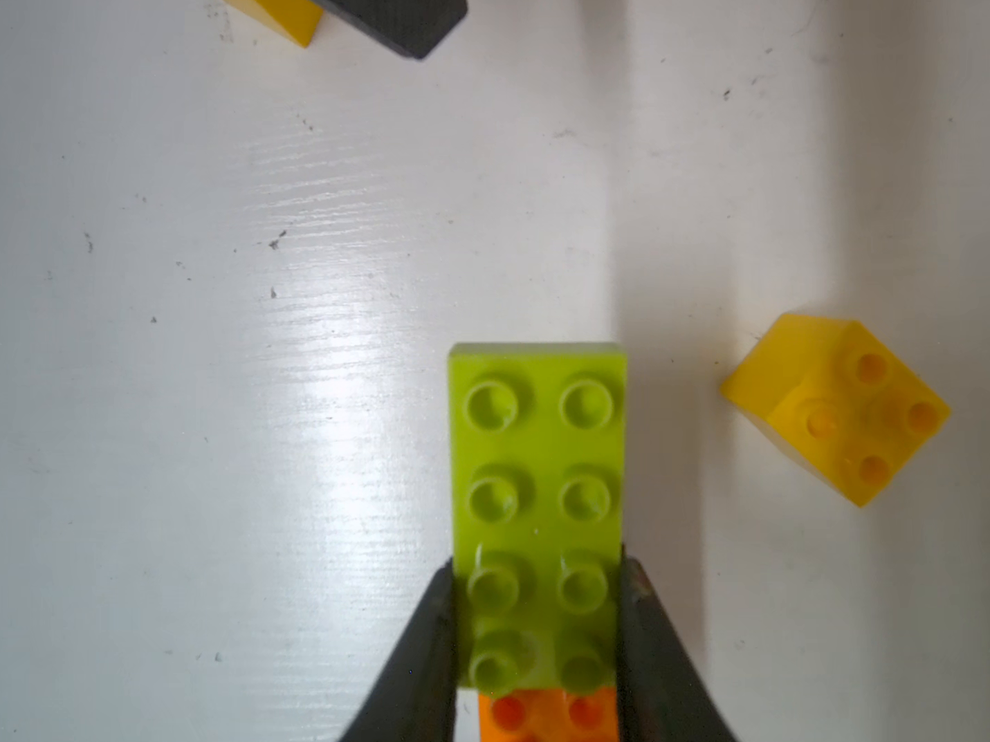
Operator: How wide does the hand have to open to take the green brick @ 535,438 in mm? A rough figure will do.
Robot: ~30 millimeters
Operator: What's the biggest dimension of the green brick @ 535,438 in mm? A rough figure will do.
Robot: ~58 millimeters
Operator: So how far is the orange brick @ 546,718 from the green brick @ 535,438 in mm? A rough figure will do.
Robot: ~52 millimeters
